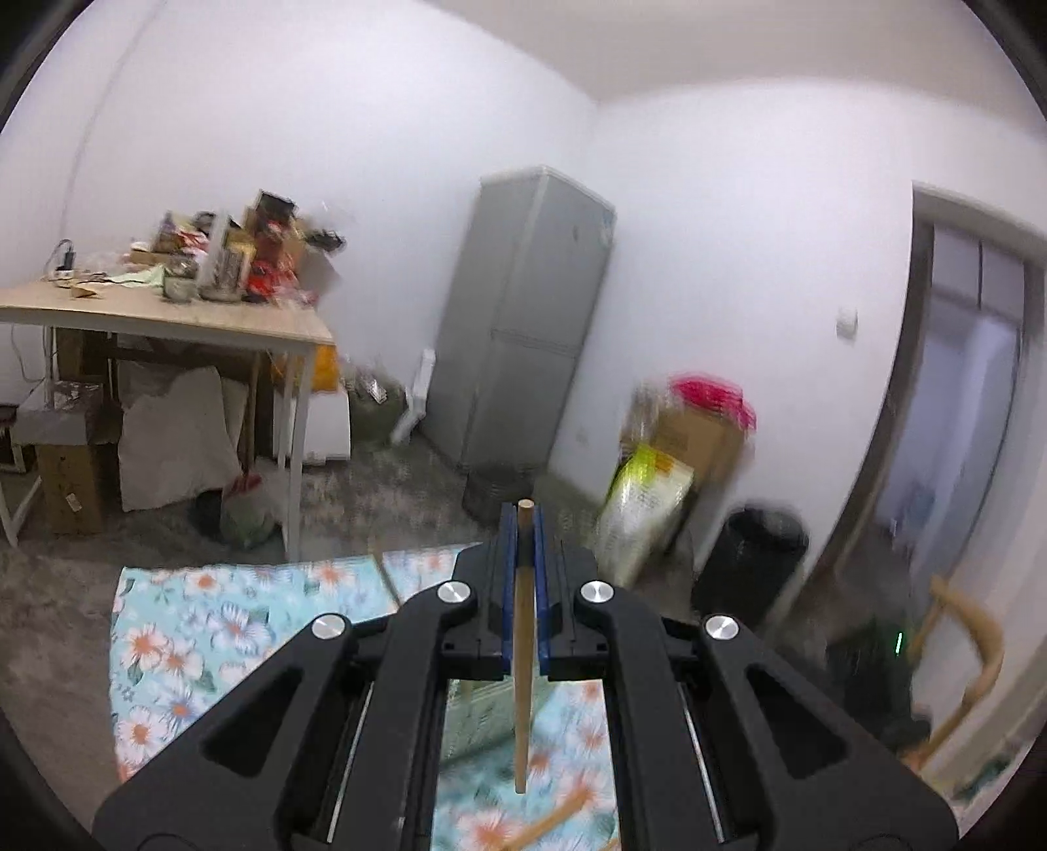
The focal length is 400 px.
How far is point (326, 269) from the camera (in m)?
1.851
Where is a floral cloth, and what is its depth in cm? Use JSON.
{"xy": [223, 601], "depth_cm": 30.9}
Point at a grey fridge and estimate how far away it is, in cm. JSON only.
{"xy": [532, 261], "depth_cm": 188.1}
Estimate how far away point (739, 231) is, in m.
1.647
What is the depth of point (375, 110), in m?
1.633
